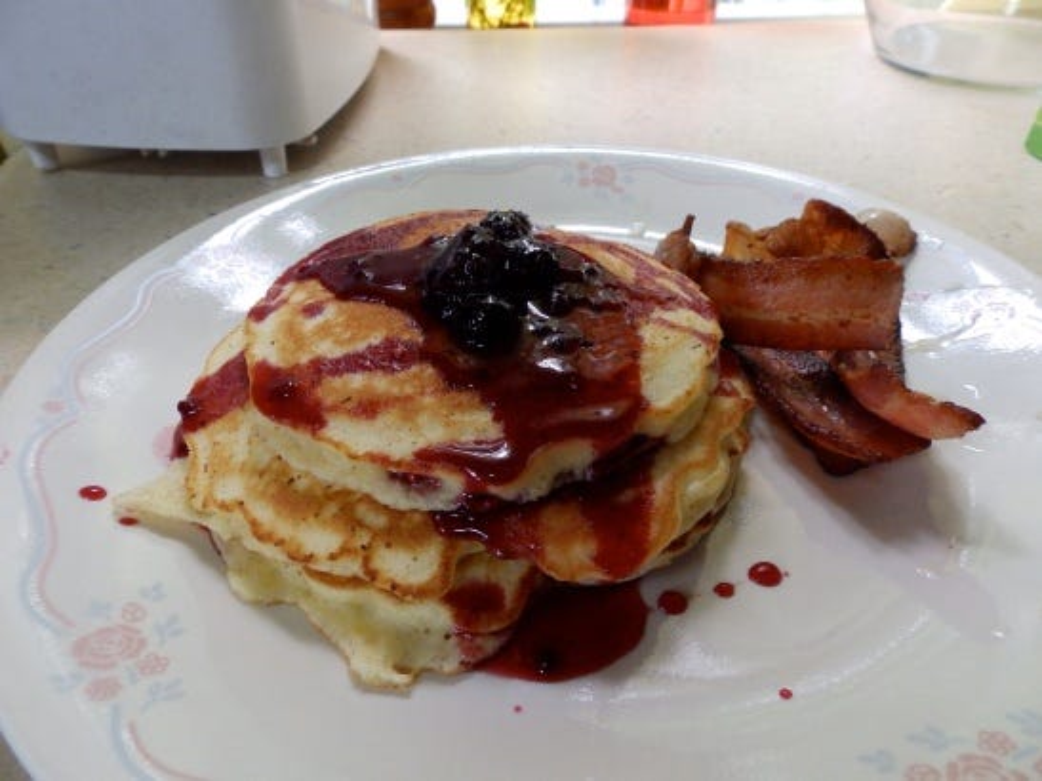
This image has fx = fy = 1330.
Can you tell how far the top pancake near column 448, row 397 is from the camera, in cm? 29 cm
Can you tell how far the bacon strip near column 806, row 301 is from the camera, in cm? 33 cm
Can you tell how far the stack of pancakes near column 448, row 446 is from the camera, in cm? 28 cm
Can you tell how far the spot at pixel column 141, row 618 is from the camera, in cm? 28 cm
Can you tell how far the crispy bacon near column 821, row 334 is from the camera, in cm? 33 cm
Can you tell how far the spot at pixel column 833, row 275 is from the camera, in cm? 33 cm
